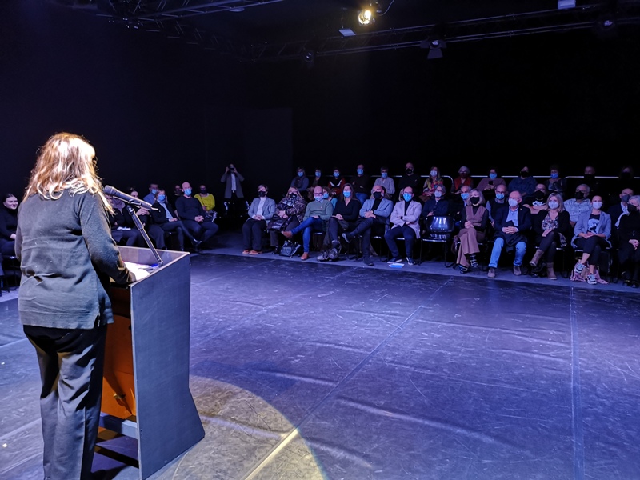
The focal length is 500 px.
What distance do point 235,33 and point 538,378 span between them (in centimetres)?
1070

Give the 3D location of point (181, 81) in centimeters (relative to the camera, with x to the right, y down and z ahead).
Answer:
(-299, -342, 1079)

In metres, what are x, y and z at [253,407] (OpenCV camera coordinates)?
(-0.41, 1.03, 3.07)

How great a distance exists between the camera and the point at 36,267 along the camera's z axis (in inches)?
77.4

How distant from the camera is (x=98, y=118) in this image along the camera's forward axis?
897 cm

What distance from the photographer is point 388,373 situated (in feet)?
11.8

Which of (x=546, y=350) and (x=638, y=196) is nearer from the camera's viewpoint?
(x=546, y=350)

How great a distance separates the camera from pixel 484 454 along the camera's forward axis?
2.57m

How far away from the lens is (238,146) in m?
12.4

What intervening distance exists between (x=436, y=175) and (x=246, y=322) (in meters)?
5.76

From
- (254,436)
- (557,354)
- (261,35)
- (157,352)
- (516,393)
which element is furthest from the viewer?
(261,35)

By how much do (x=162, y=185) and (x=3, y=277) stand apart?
4602 millimetres

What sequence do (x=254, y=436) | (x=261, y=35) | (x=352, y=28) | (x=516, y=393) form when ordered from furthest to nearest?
(x=261, y=35) → (x=352, y=28) → (x=516, y=393) → (x=254, y=436)

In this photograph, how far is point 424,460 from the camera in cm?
250

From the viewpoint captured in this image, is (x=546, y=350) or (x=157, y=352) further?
(x=546, y=350)

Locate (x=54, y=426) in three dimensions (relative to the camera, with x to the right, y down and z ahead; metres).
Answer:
(-1.11, 0.78, 2.09)

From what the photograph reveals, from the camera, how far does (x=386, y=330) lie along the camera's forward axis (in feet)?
15.0

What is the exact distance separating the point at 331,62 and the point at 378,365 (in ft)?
31.3

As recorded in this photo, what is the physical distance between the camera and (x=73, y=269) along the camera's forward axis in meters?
1.97

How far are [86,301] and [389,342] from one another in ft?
9.10

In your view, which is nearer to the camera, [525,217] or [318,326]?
[318,326]

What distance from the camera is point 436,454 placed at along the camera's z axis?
2.56 meters

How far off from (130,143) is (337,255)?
471cm
